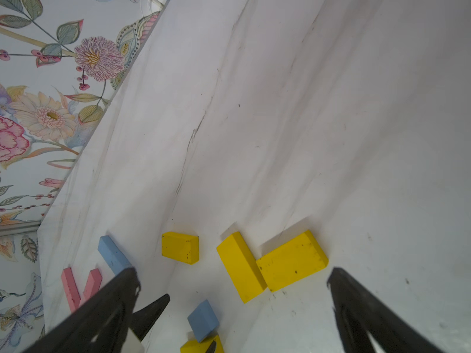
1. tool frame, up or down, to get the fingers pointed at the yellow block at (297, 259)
down
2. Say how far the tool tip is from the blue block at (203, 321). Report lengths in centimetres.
19.3
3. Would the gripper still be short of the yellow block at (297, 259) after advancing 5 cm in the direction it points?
Yes
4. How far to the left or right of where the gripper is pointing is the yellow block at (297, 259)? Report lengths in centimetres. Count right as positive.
+5.9
